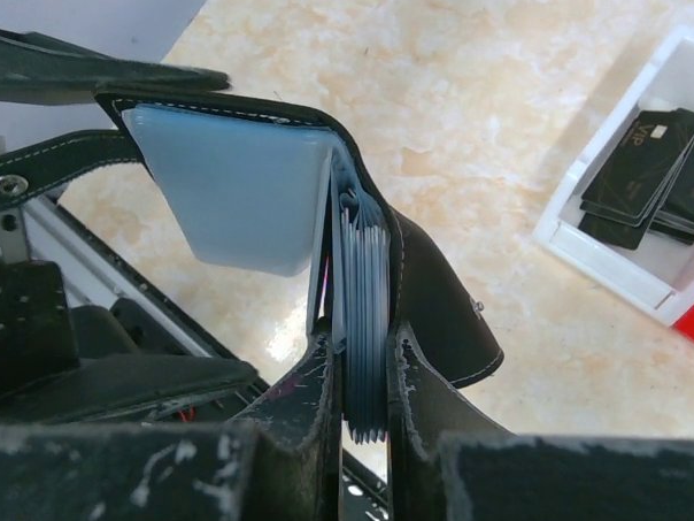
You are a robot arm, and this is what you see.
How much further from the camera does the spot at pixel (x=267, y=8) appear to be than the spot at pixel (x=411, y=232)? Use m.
0.399m
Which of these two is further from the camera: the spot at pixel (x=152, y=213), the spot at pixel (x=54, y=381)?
the spot at pixel (x=152, y=213)
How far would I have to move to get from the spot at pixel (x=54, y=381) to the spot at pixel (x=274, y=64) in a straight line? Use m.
0.433m
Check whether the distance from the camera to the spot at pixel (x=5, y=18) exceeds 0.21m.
yes
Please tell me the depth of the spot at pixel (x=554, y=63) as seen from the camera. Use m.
0.441m
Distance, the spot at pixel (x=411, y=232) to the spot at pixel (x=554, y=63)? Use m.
0.378m
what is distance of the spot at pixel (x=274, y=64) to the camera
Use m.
0.531m
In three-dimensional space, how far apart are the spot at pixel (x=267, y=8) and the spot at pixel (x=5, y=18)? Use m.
0.249m
